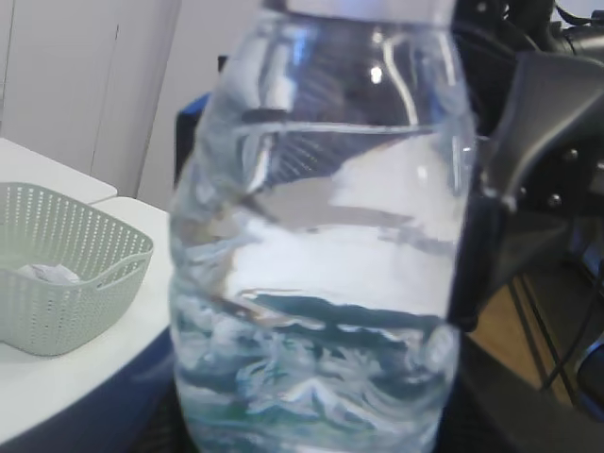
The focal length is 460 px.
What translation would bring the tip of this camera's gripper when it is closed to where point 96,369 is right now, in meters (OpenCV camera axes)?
(-0.201, 0.122, 0.333)

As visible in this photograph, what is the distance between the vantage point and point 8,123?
1.327 meters

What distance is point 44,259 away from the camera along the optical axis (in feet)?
1.909

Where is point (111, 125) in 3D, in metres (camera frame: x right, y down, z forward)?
(-0.719, -0.326, 1.766)

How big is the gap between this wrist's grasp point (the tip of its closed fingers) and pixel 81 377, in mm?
401

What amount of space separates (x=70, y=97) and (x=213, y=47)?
565 millimetres

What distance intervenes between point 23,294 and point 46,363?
0.079m

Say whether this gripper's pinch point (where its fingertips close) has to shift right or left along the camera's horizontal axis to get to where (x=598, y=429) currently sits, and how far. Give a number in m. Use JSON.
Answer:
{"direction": "right", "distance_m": 0.039}

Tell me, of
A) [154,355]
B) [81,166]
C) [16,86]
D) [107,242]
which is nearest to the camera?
[154,355]

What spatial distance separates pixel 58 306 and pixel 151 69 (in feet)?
5.389

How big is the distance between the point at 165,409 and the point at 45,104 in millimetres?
1594

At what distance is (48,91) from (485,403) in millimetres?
1613

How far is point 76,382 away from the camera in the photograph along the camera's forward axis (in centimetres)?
43.2

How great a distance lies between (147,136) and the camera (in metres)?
2.016

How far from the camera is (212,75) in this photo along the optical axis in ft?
6.009

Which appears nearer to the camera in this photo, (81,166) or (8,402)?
(8,402)

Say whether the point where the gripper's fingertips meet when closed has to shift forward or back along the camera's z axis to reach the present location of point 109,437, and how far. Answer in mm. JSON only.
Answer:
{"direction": "back", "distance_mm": 56}

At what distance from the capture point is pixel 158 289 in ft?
1.999

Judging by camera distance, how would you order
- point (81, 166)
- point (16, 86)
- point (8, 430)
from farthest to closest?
point (81, 166) > point (16, 86) > point (8, 430)

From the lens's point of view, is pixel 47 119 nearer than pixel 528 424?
No

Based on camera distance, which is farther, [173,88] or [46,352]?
[173,88]

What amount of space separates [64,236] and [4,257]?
0.072 m

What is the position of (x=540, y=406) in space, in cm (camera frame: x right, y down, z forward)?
(3.7, 3.0, 7.3)

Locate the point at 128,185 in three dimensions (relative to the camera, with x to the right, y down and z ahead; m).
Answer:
(-0.756, -0.113, 2.036)

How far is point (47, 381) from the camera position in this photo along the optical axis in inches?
16.62

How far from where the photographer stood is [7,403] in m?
0.388

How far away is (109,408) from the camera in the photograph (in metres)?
0.073
